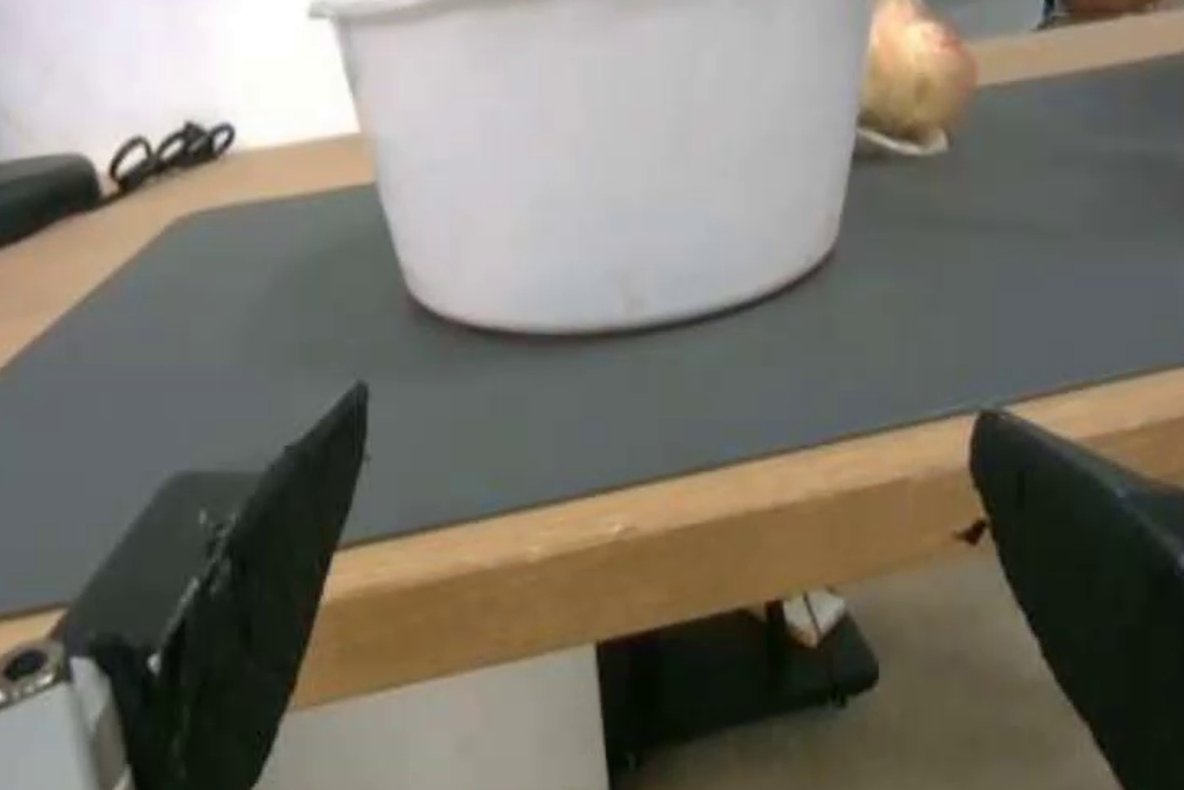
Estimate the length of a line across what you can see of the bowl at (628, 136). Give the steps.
Physical span: about 17.8 cm
Edge pixels: (374, 173), (858, 103)
Span in pixels = sqrt((858 - 374)^2 + (173 - 103)^2) = 489 px
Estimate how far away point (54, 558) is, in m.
0.197
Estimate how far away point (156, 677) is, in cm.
7.5
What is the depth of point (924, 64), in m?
0.429
